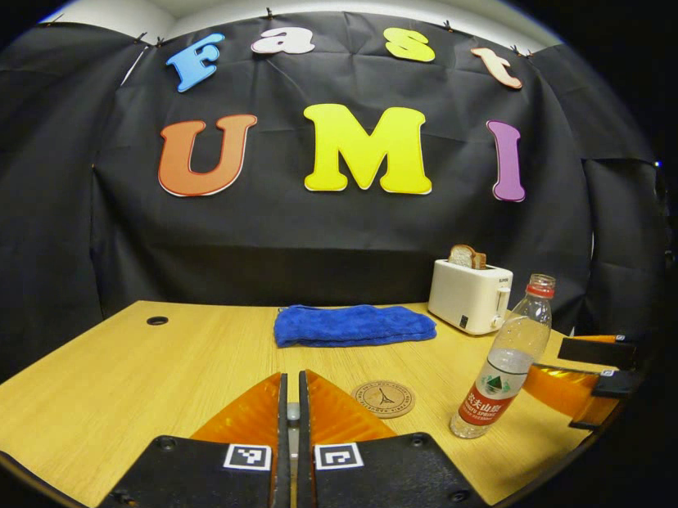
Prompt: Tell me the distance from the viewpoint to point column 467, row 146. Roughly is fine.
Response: 66 centimetres

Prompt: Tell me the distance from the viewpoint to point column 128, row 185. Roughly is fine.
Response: 57 centimetres

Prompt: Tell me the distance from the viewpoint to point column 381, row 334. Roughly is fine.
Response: 49 centimetres

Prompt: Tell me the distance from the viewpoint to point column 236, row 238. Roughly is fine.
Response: 63 centimetres

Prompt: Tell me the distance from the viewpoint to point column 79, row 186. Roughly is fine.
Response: 47 centimetres

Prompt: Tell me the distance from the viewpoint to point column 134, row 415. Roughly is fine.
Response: 18 centimetres

